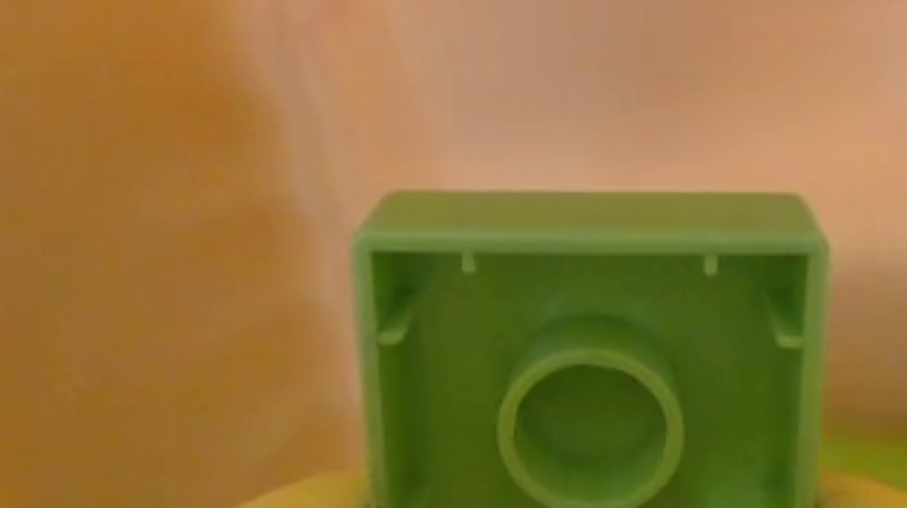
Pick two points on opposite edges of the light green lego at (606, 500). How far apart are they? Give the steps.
Real size ~ 3.1 cm
Opposite edges: (374, 500), (813, 500)
Size in the image = 813 - 374 = 439 px
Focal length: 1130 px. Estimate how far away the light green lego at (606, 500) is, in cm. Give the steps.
Depth = focal length * real size / size in the image = 1130 * 3.1 / 439 = 8.0 cm
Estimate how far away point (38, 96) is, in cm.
11.5
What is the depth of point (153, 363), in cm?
12.6
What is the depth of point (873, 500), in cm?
8.4
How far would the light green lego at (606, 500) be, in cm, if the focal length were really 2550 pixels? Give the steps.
Depth = focal length * real size / size in the image = 2550 * 3.1 / 439 = 18.0 cm
